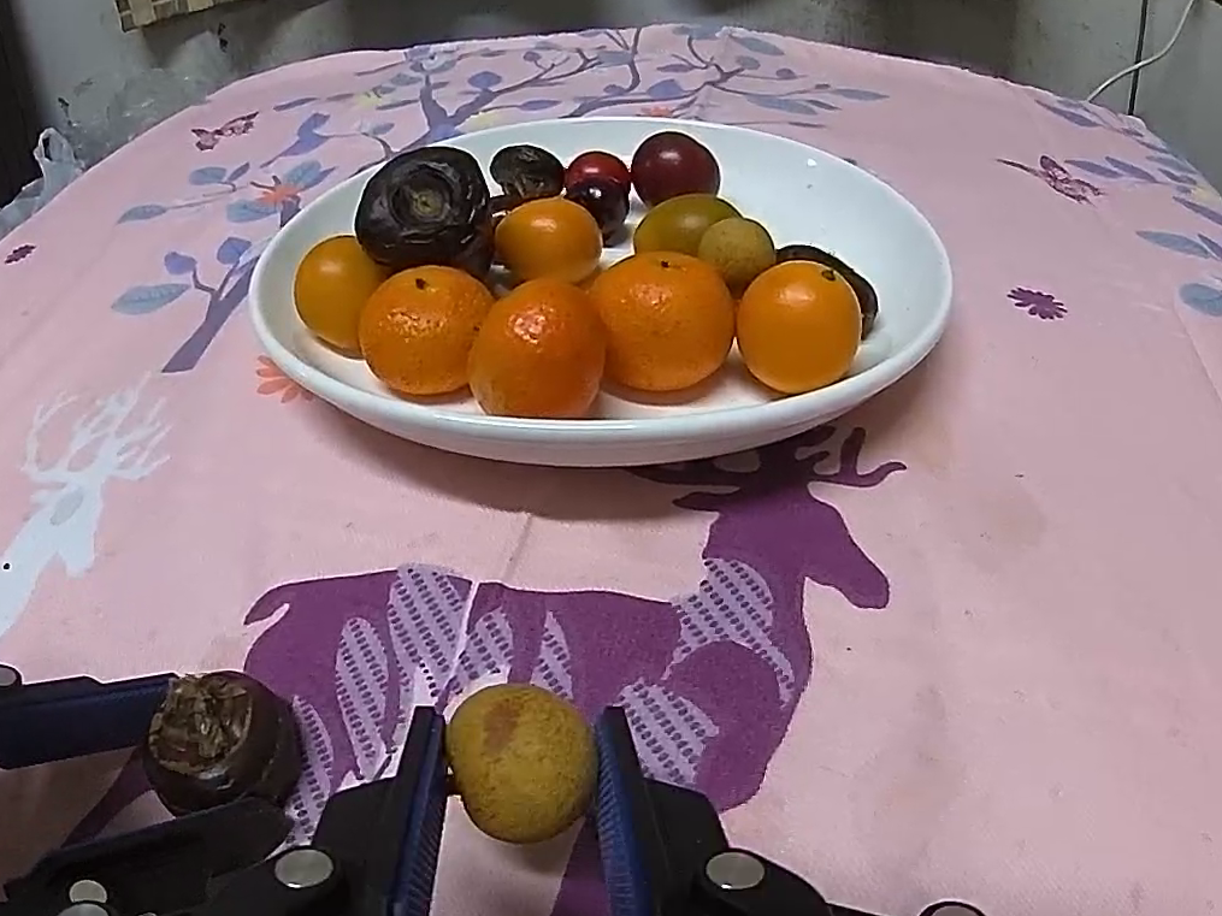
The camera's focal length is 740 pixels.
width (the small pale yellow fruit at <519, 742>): 2.2 centimetres
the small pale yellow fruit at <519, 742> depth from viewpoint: 10.7 centimetres
